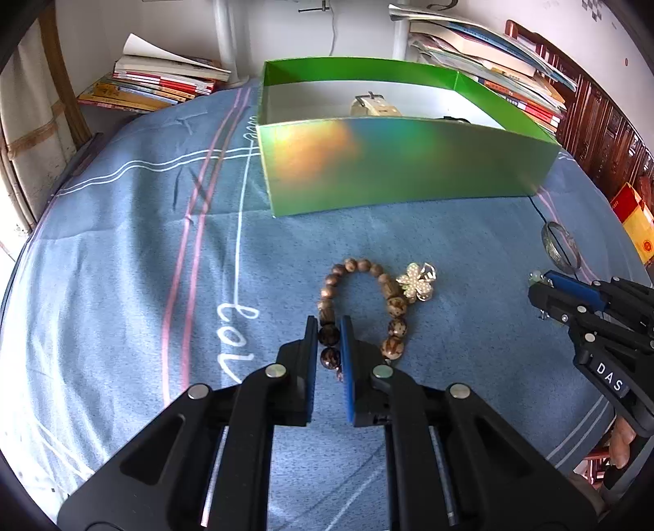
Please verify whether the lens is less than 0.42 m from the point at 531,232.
yes

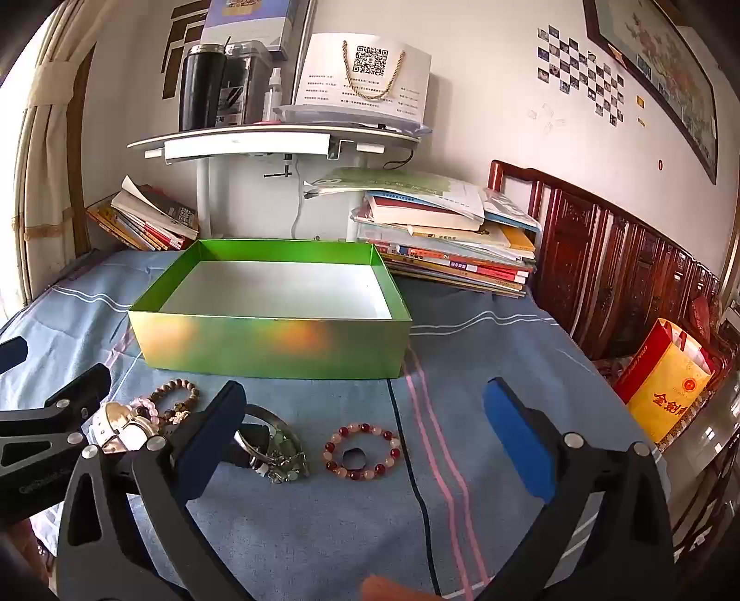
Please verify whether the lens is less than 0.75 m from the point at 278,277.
yes

